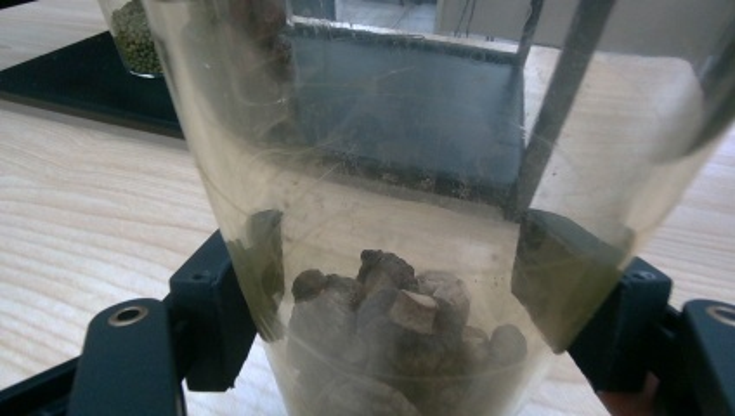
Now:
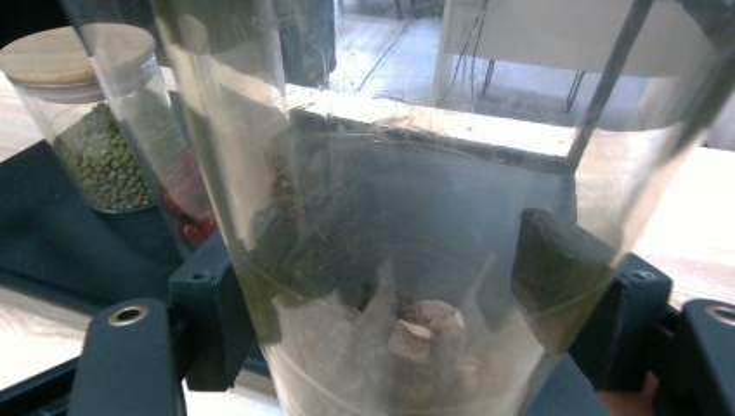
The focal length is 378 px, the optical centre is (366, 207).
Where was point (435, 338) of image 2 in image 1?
moved
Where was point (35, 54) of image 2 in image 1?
out of view
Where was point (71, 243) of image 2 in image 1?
[120, 91]
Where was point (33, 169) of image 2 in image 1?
[83, 54]
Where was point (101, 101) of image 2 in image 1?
out of view
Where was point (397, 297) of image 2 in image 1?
moved
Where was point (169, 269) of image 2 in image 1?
hidden
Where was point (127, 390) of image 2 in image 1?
on the gripper
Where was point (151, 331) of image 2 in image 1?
on the gripper
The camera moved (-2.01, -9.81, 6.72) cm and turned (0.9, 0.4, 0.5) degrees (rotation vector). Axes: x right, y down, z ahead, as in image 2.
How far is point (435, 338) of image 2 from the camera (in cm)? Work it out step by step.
In image 1: it moved, so can't triangulate
Depth by eye ≈ 5.3 cm
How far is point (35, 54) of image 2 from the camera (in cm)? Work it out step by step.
In image 1: out of view, so can't triangulate
Depth by eye ≈ 18.2 cm
